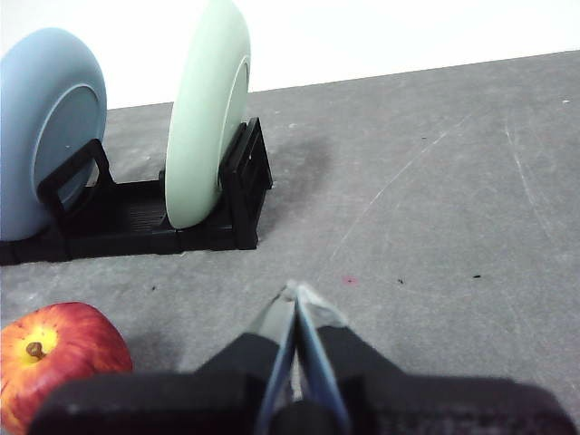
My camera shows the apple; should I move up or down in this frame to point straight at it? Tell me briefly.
Go down.
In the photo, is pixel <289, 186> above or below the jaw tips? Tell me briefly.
Pixel <289, 186> appears above the jaw tips in the photo.
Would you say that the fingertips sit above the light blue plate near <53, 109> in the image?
No.
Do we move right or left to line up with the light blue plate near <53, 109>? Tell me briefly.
My answer: left.
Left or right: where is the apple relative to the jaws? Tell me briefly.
Left!
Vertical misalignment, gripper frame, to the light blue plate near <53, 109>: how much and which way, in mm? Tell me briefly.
Moving 33 mm up aligns it.
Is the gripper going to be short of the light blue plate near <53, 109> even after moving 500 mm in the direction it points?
no
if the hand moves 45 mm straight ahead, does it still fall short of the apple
yes
